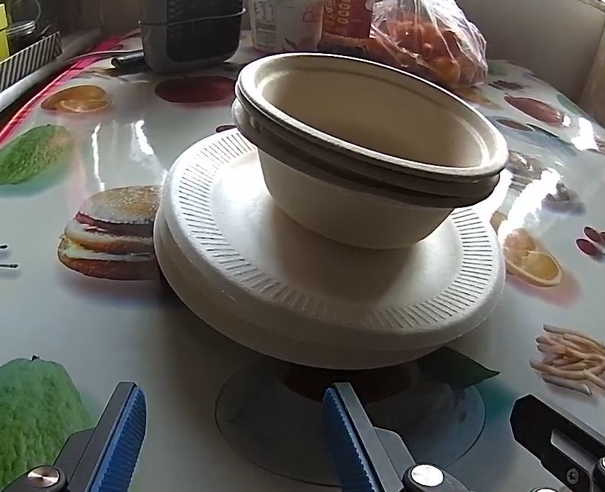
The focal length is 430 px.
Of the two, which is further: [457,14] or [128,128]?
[457,14]

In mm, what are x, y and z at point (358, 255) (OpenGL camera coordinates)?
(26, -4, -200)

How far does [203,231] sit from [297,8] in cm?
40.8

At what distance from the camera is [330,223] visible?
185 mm

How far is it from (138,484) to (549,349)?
198mm

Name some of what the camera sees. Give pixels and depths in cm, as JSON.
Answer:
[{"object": "white tub", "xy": [282, 13], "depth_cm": 47.3}, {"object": "red-labelled jar", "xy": [348, 5], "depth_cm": 44.0}, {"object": "small grey heater", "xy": [191, 2], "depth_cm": 37.3}]

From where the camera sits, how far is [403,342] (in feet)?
0.501

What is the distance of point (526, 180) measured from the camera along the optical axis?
0.333 metres

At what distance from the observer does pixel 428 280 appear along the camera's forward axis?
7.63 inches

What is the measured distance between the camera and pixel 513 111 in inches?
19.21

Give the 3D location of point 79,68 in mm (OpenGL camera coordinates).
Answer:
(-262, 226, -445)

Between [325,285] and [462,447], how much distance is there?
0.088 metres

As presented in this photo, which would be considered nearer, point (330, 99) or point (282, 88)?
point (282, 88)

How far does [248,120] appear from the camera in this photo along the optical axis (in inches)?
6.64

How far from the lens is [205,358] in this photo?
0.543 ft

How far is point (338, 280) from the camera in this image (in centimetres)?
18.7

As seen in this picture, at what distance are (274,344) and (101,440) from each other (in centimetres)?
8.2

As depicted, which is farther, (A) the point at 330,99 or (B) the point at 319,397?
(A) the point at 330,99
